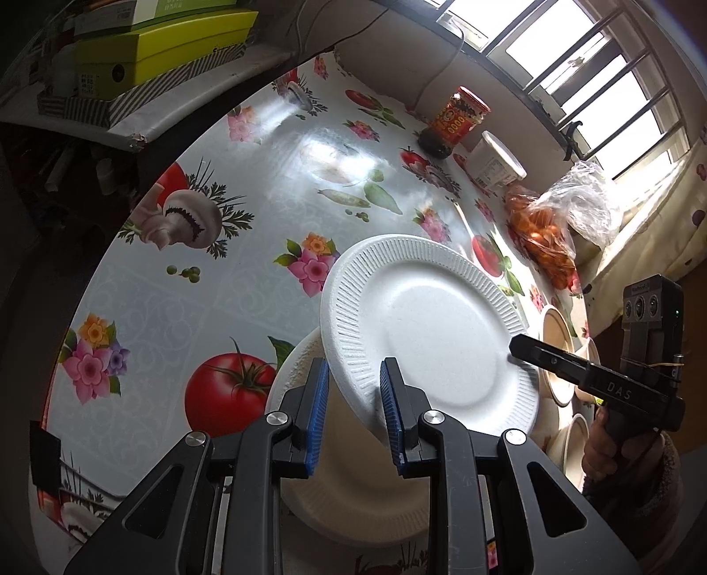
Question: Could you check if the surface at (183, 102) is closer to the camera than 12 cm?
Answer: No.

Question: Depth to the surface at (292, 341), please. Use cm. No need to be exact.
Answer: ~18 cm.

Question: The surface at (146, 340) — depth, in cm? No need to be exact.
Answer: ~13 cm.

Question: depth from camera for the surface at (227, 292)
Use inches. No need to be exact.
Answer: ~7 in.

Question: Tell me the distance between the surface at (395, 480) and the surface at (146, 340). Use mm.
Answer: ~184 mm.

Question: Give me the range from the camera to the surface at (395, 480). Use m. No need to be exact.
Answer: ~0.15 m.

